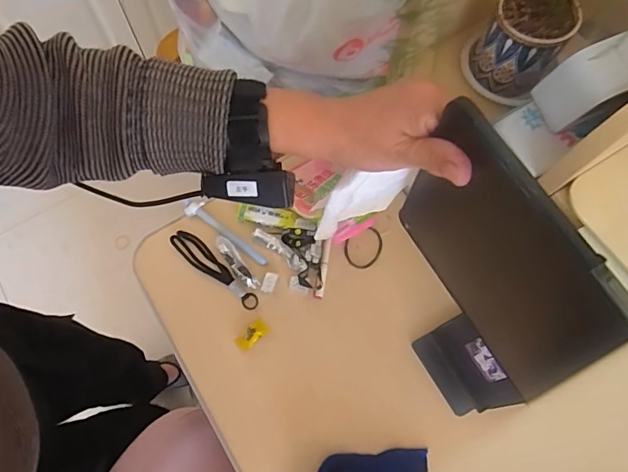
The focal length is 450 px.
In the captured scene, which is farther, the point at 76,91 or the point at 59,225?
the point at 59,225

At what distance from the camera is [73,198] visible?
130.7cm

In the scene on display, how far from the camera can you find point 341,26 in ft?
1.44

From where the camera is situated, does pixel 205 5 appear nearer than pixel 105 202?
Yes

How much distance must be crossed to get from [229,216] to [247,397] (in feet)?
0.81

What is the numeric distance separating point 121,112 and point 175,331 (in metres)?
0.38

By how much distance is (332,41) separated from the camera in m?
0.45

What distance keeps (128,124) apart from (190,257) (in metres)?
0.33

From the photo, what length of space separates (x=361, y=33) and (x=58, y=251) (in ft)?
4.20

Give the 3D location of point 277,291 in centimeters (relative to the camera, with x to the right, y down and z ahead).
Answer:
(-5.0, 7.5, 59.2)

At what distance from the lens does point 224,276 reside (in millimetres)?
597

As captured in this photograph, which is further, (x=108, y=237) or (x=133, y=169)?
(x=108, y=237)

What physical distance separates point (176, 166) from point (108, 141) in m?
0.05

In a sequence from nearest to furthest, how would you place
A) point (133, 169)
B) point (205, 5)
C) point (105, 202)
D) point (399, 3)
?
1. point (133, 169)
2. point (399, 3)
3. point (205, 5)
4. point (105, 202)

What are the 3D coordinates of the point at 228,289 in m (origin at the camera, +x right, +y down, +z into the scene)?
(-0.116, 0.072, 0.590)

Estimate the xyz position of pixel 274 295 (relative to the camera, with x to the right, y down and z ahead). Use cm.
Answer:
(-5.4, 8.0, 59.3)

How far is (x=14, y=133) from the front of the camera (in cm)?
26.5

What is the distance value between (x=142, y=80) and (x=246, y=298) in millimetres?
347

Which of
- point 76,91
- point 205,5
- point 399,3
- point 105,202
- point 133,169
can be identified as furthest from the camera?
point 105,202

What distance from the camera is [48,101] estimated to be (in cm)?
28.0

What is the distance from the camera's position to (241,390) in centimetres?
58.3

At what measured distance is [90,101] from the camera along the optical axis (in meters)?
0.29

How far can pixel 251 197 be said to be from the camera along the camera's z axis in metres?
0.34
